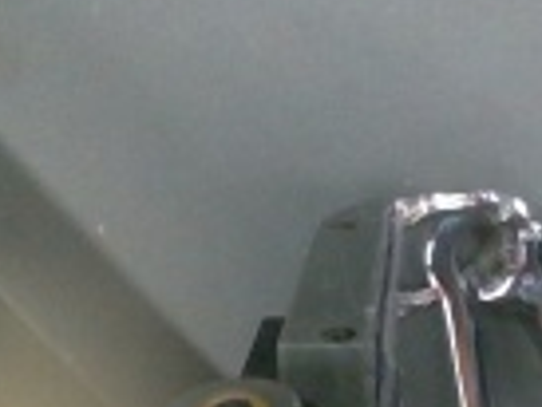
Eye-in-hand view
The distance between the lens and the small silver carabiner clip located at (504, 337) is 5.3 inches.
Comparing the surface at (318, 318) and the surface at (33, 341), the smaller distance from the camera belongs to the surface at (318, 318).
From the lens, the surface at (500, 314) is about 5.3 inches away.
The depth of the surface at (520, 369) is 5.3 inches.
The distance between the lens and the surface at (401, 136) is 5.3 inches.
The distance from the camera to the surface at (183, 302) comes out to 5.6 inches.
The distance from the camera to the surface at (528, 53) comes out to 5.1 inches.
